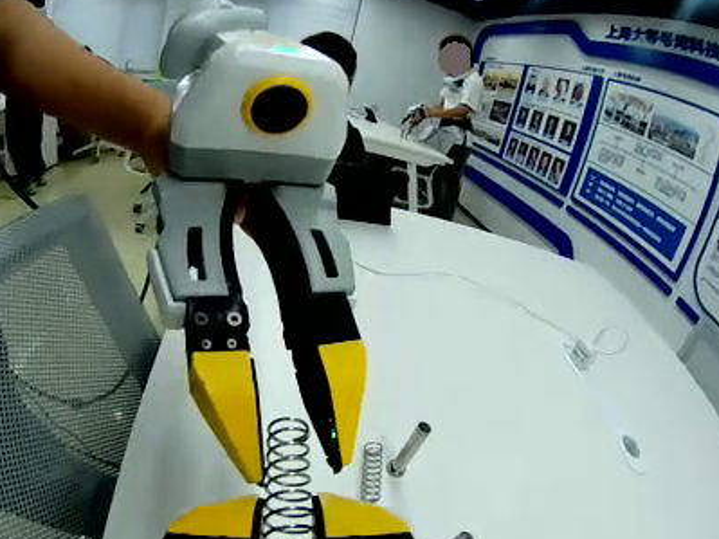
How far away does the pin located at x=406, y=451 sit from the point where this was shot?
26.6cm
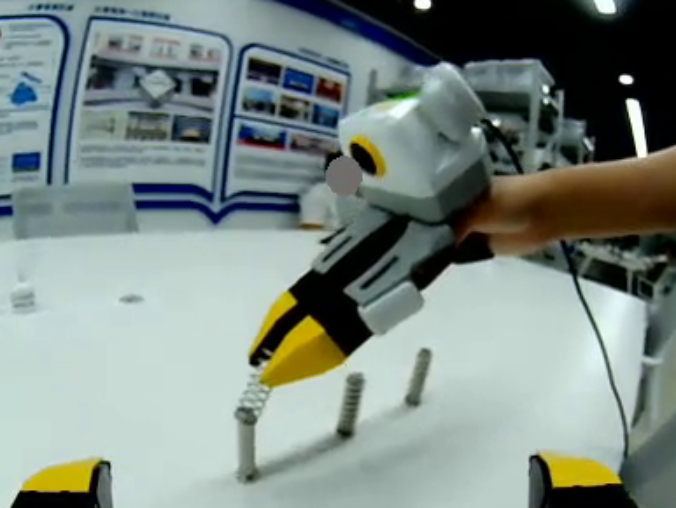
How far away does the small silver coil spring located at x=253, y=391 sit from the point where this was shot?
20.4cm
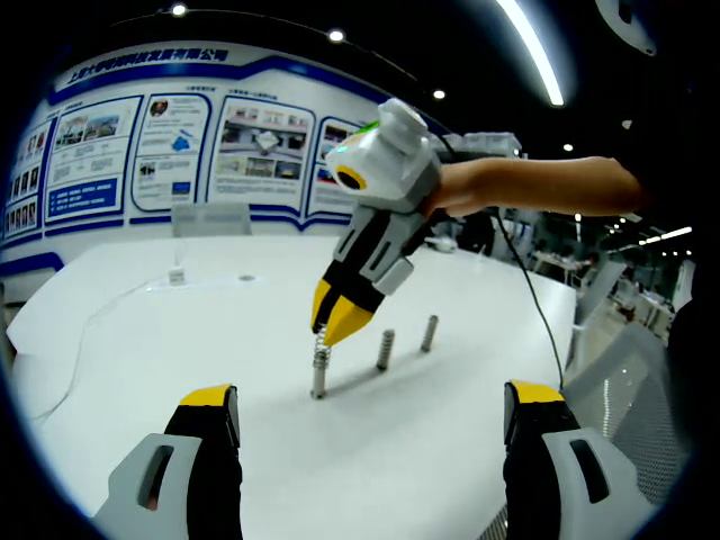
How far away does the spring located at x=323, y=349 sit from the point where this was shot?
21.2cm
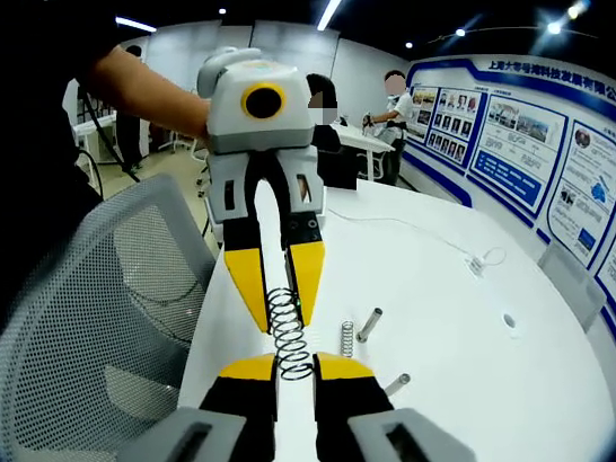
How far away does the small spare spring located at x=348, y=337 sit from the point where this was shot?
28.0cm
